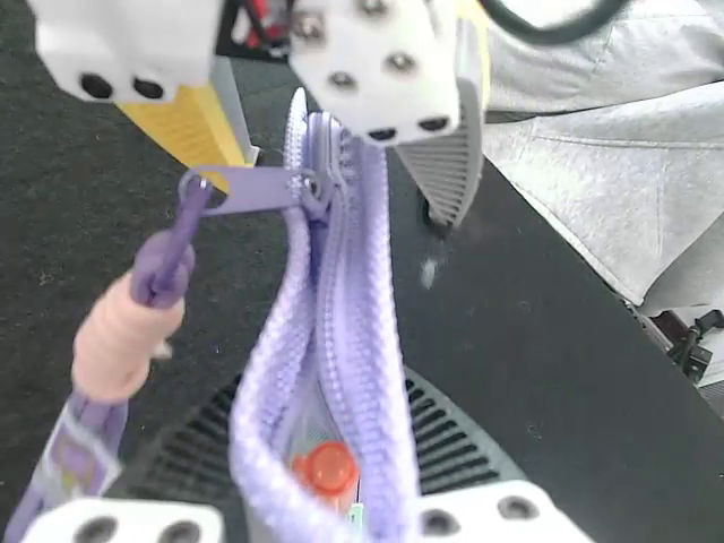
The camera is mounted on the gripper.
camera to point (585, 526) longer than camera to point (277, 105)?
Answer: no
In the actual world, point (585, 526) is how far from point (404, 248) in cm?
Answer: ~20.4 cm
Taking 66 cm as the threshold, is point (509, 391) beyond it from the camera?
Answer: no
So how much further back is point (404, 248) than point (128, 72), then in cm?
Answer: ~26.3 cm
